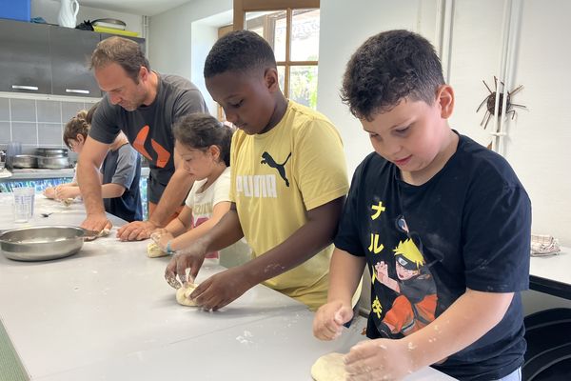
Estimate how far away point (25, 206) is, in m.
1.903
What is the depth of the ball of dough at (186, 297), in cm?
99.2
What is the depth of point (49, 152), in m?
4.125
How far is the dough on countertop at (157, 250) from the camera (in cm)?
135.2
